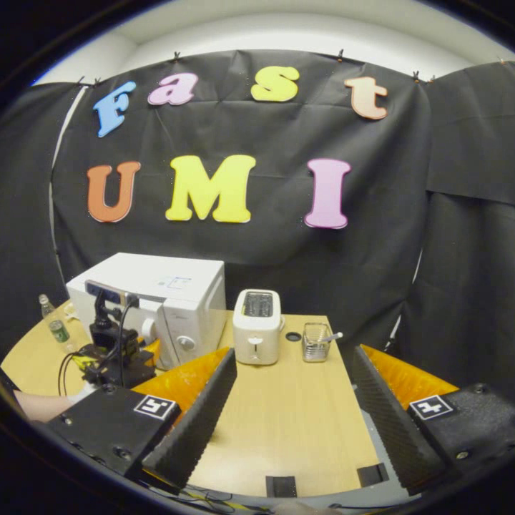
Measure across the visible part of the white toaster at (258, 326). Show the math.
True span ~ 12.6 cm
Opposite edges: (232, 326), (282, 326)
Span in pixels = 282 - 232 = 50 px
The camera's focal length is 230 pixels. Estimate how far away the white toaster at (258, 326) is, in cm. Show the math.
Depth = focal length * true span / span in pixels = 230 * 12.6 / 50 = 58.0 cm
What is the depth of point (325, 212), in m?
0.85
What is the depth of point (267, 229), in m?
0.88
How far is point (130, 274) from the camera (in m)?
0.52
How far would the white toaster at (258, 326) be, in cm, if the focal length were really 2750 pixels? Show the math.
Depth = focal length * true span / span in pixels = 2750 * 12.6 / 50 = 693.0 cm
